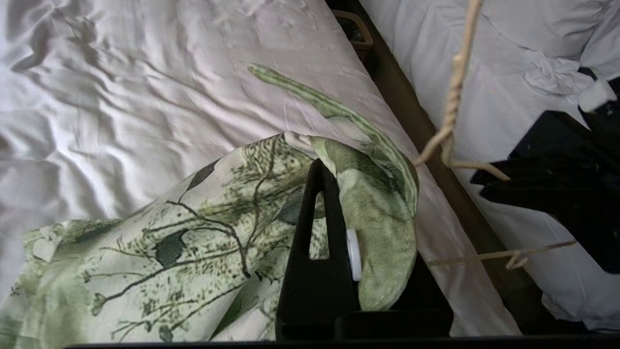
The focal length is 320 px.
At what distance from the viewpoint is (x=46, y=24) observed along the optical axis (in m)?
0.417

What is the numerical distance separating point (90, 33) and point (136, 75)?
0.323 ft

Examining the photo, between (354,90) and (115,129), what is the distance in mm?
370

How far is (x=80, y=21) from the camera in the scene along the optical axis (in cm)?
44.3

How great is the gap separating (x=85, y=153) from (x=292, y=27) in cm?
41.4

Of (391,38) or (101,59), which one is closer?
(101,59)

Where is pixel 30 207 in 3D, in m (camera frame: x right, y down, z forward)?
(-0.264, 0.025, 0.296)

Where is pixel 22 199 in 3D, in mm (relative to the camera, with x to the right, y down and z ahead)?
(-274, 18, 299)

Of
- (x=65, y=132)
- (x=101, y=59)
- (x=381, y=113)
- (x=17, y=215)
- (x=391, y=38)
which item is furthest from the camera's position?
(x=391, y=38)

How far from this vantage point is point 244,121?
43.7cm

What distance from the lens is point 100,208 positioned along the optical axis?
0.316 m

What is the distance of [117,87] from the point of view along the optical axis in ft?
1.318

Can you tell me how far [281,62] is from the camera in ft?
1.732

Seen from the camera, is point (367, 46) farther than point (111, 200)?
Yes

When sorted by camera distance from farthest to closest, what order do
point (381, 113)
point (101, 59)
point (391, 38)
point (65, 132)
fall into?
1. point (391, 38)
2. point (381, 113)
3. point (101, 59)
4. point (65, 132)

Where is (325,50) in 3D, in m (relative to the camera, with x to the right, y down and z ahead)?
(0.028, -0.243, 0.591)

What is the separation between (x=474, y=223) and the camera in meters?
1.005

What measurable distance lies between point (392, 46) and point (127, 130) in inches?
41.24

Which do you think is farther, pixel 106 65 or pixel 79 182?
pixel 106 65

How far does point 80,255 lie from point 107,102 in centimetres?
22.9

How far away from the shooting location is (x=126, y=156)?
0.354 m

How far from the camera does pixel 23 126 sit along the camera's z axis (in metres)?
0.338

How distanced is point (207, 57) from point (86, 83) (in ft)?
0.540
